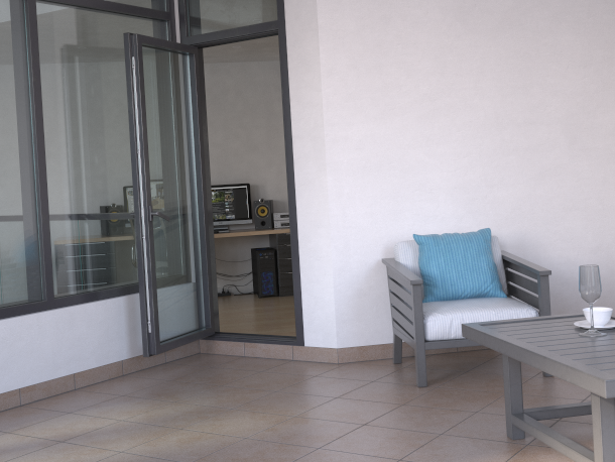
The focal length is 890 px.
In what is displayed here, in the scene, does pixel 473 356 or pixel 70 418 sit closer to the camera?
pixel 70 418

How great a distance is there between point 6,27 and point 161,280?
182 cm

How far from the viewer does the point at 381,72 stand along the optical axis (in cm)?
569

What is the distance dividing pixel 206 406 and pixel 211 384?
51 cm

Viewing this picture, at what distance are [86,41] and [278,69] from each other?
197 inches

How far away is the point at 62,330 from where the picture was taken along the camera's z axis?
5.32m

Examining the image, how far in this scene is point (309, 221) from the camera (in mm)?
5754

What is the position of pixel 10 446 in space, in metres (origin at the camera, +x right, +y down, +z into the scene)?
(-1.41, 1.02, 4.27)

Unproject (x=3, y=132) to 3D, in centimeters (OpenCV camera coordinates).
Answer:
(-173, -56, 506)

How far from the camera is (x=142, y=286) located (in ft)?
18.3

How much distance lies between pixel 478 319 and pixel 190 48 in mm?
2681

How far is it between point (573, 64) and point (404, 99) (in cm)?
120

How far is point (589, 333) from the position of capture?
371 centimetres

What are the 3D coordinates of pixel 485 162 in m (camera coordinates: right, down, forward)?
(1.16, -0.45, 5.86)

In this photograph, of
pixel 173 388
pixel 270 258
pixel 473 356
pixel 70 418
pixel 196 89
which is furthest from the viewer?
pixel 270 258

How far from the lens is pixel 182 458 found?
154 inches

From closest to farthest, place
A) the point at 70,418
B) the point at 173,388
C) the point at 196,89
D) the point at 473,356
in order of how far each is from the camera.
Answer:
the point at 70,418 → the point at 173,388 → the point at 473,356 → the point at 196,89

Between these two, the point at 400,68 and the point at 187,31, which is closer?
the point at 400,68

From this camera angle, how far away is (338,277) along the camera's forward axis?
18.7 feet

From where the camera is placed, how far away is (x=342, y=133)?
5.66 m

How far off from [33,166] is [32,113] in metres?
0.32

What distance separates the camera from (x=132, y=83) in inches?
217

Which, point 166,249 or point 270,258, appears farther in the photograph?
point 270,258
